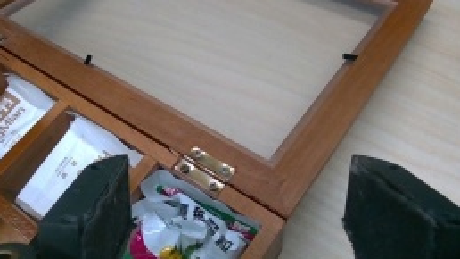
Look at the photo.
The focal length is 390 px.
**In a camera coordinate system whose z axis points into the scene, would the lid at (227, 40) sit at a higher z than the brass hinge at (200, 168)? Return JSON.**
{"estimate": "yes"}

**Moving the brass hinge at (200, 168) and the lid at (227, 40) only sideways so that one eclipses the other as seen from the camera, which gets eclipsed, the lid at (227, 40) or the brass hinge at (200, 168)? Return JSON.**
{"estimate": "the lid"}

